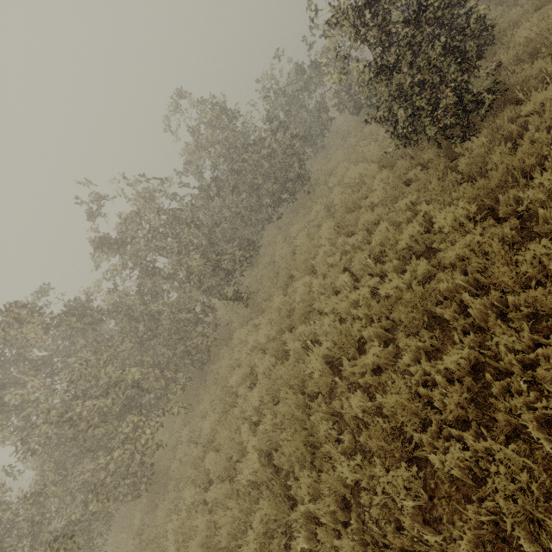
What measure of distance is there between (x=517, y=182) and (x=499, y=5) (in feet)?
30.5

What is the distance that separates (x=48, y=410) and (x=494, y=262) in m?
9.22

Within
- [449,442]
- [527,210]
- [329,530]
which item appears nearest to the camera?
[449,442]

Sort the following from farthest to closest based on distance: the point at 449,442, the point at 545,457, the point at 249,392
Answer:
1. the point at 249,392
2. the point at 449,442
3. the point at 545,457

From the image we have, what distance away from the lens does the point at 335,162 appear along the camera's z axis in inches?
509

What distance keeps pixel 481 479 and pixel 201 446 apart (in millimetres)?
6630

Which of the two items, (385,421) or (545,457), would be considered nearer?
(545,457)

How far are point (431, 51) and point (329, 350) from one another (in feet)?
20.4

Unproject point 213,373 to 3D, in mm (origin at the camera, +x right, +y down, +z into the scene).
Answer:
(-2365, 3669, 10438)

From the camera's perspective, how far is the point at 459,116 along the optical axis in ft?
19.8

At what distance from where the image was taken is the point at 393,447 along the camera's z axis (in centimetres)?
371

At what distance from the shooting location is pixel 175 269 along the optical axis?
34.1 feet

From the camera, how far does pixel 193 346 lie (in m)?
10.2

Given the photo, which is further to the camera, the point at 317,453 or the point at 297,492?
the point at 317,453

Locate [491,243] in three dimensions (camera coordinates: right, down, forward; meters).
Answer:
(3.53, -0.53, 4.53)

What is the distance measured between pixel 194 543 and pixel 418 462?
4574 millimetres

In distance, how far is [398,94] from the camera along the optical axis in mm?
6551

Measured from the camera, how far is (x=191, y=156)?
1300cm

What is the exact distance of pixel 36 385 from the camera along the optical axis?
666cm

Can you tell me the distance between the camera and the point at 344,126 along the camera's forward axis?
15.2 metres

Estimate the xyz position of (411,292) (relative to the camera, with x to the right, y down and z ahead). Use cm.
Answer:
(248, 31, 504)

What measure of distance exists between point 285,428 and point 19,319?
6.54 m

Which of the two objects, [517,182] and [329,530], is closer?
[329,530]
